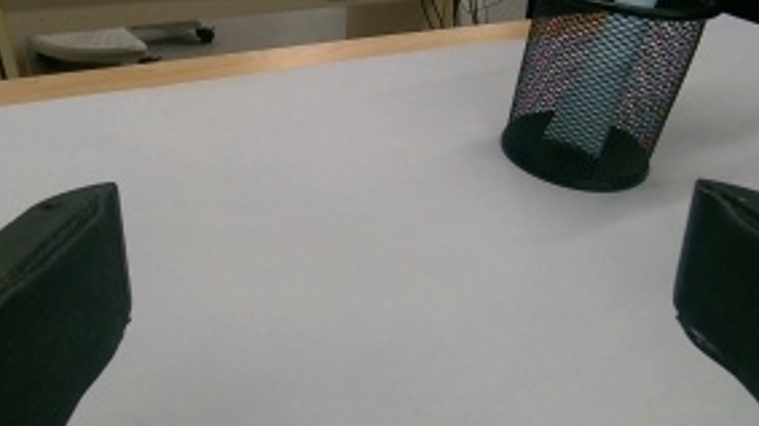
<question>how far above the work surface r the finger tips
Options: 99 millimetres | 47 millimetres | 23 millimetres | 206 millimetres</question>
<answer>99 millimetres</answer>
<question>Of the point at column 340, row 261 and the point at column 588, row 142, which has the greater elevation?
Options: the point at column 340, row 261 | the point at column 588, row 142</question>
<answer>the point at column 588, row 142</answer>
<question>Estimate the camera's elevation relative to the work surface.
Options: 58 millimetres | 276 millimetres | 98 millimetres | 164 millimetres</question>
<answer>164 millimetres</answer>
